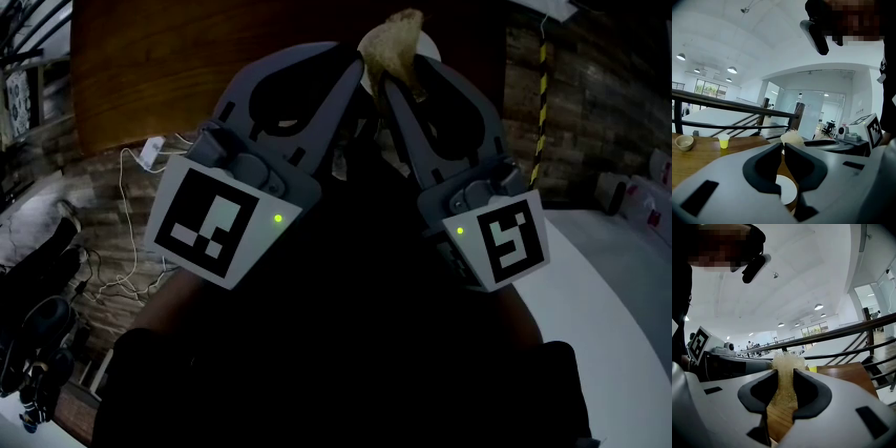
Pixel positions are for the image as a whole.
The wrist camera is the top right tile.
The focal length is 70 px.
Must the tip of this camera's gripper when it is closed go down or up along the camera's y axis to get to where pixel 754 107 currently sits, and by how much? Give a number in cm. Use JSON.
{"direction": "up", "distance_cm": 9.2}

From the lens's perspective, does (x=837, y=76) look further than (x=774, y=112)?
Yes

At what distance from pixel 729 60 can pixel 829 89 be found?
6.032 m

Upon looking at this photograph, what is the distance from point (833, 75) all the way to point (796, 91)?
2.239m

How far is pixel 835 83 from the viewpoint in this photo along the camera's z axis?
254.4 cm

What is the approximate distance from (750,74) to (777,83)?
1.827 meters

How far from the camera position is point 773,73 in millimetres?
2355

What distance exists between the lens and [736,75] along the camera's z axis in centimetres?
403.8

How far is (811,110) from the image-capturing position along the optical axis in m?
3.346

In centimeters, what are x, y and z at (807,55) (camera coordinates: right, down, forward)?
(66.6, -156.6, 144.8)

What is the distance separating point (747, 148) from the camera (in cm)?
39.7

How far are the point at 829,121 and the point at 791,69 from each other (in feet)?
14.467

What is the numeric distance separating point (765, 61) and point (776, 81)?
1273 millimetres

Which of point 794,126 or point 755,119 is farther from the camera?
point 755,119

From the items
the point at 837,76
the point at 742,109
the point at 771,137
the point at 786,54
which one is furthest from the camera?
the point at 837,76

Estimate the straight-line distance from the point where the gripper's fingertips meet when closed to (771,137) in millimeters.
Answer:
934

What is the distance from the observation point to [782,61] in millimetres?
2064

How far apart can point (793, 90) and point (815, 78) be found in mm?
1513

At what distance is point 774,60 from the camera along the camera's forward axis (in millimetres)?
2374

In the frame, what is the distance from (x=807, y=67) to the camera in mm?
1527

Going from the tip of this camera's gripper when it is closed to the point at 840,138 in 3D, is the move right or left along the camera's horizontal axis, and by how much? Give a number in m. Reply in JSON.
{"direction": "right", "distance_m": 0.132}

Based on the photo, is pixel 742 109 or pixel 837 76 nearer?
pixel 742 109

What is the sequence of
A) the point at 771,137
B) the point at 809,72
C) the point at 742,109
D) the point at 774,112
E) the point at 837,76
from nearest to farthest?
the point at 742,109, the point at 774,112, the point at 771,137, the point at 837,76, the point at 809,72

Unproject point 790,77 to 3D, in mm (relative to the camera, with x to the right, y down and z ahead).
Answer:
(421, -2110, 3794)

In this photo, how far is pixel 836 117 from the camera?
12.854 ft

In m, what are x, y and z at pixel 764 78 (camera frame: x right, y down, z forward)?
(-0.936, -1.660, 3.006)

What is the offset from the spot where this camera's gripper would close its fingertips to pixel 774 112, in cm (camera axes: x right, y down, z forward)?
(-12.7, -4.5, 70.0)
